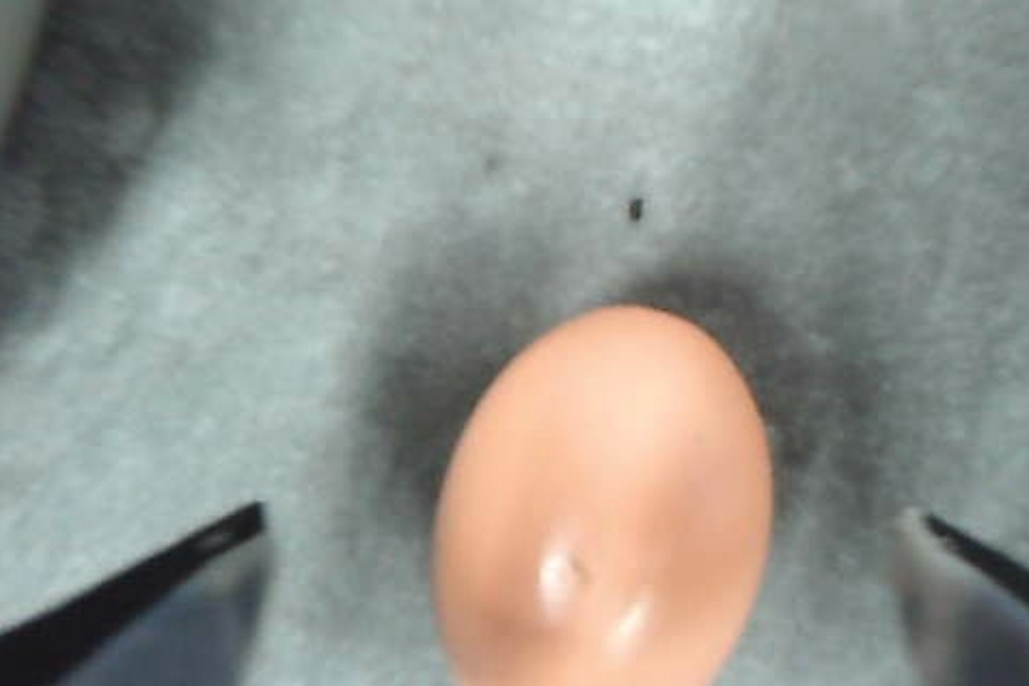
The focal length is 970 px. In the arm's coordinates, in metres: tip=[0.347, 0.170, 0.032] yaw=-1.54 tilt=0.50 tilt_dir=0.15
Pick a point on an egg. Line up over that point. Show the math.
Egg: pixel (602, 525)
Going straight down, the gripper lands at: (583, 527)
Offset right in the picture ≈ 0.003 m
Offset up in the picture ≈ 0.001 m
Picture right, in the arm's axes = (cos(yaw), sin(yaw)) = (cos(-1.54), sin(-1.54)) = (0.031, -1.000)
Picture up, in the arm's axes = (-sin(yaw), cos(yaw)) = (1.000, 0.031)
Move = offset right × picture right + offset up × picture up = 0.003 × (0.031, -1.000) + 0.001 × (1.000, 0.031) = (0.001, -0.003) m
Goal = tip + move = (0.347, 0.170) + (0.001, -0.003) = (0.348, 0.167) m
Length of the move = √(0.001² + (-0.003)²) = 0.003 m
Already lined up (within 0.02 m)? 0.003 < 0.02, so yes
